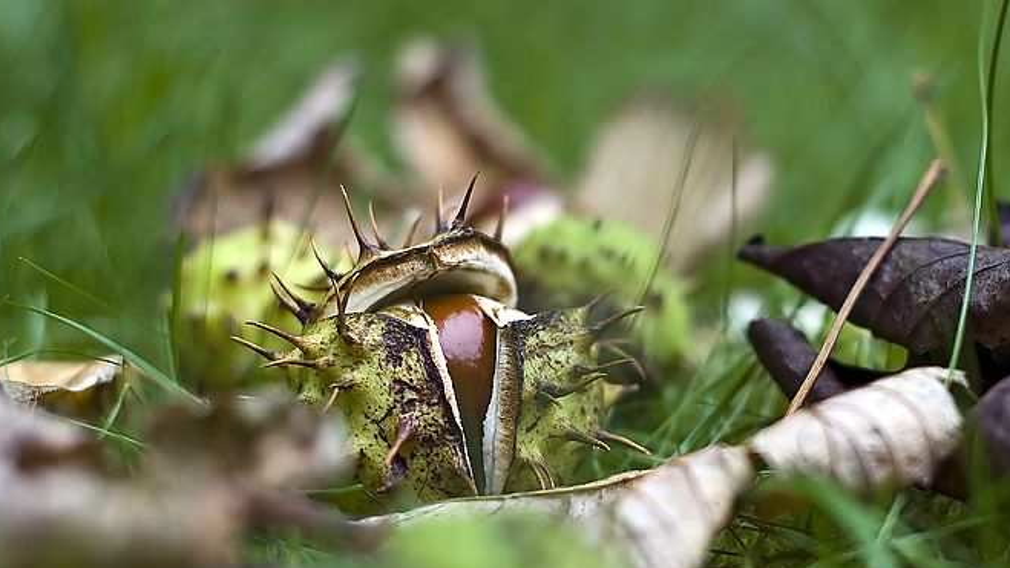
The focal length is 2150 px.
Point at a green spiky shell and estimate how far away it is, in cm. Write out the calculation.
Location: (416, 378)
Edges: (284, 296), (603, 443)
Apparent size = √((603 - 284)² + (443 - 296)²) = 351 px
Real size ≈ 5.4 cm
Depth = focal length · real size / apparent size = 2150 · 5.4 / 351 = 33.1 cm
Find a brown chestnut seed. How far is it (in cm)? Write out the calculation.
Location: (468, 365)
Edges: (457, 294), (483, 486)
Apparent size = √((483 - 457)² + (486 - 294)²) = 194 px
Real size ≈ 3.0 cm
Depth = focal length · real size / apparent size = 2150 · 3.0 / 194 = 33.2 cm
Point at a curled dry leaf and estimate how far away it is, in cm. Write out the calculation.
Location: (719, 473)
Edges: (360, 524), (958, 414)
Apparent size = √((958 - 360)² + (524 - 414)²) = 608 px
Real size ≈ 8.7 cm
Depth = focal length · real size / apparent size = 2150 · 8.7 / 608 = 30.8 cm
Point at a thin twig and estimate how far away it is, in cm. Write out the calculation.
Location: (863, 280)
Edges: (787, 415), (940, 161)
Apparent size = √((940 - 787)² + (415 - 161)²) = 297 px
Real size ≈ 5.1 cm
Depth = focal length · real size / apparent size = 2150 · 5.1 / 297 = 36.9 cm
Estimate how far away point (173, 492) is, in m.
0.257
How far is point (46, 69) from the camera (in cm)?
49.6
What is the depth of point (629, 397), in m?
0.384
